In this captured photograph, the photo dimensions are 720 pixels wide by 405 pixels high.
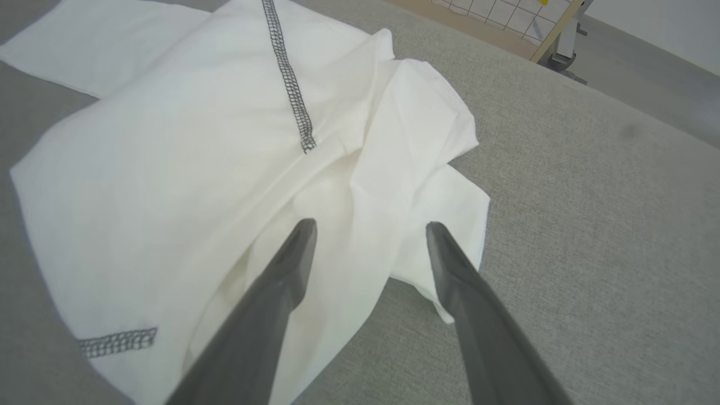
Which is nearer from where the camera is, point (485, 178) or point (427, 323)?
point (427, 323)

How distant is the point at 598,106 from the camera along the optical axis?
23.5 centimetres

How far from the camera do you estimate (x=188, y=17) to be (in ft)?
0.778

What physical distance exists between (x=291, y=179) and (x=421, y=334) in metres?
0.117

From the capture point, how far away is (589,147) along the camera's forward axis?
217mm

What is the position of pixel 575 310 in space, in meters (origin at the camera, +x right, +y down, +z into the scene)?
(0.137, 0.069, 0.173)

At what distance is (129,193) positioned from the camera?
0.138 m

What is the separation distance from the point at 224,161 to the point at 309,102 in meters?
0.058

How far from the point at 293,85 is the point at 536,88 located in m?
0.207

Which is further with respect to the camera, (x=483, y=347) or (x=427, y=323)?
(x=427, y=323)

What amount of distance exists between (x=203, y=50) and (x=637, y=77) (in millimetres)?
1010

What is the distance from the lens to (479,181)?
197 mm

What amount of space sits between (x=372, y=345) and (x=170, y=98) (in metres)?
0.178

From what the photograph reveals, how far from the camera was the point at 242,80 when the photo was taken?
0.513 ft

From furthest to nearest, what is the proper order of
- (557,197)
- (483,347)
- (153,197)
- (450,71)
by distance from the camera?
(450,71) → (557,197) → (153,197) → (483,347)

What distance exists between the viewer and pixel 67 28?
0.228 m

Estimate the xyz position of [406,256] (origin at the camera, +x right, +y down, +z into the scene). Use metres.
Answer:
(0.027, 0.031, 0.158)

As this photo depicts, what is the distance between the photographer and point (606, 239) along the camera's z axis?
0.190 metres

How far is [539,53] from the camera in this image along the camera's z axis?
0.626 meters

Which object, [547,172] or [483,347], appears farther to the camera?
[547,172]

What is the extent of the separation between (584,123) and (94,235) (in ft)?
1.128

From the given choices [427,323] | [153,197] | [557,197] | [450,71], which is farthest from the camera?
[450,71]

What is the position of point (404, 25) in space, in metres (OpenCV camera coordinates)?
(0.040, -0.162, 0.251)
